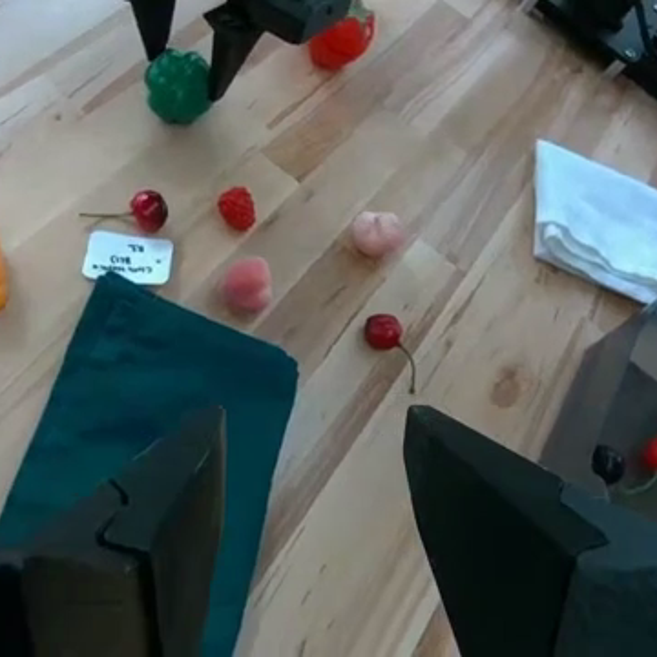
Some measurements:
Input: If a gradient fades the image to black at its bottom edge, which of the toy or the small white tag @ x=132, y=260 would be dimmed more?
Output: the small white tag
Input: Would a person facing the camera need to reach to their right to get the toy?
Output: yes
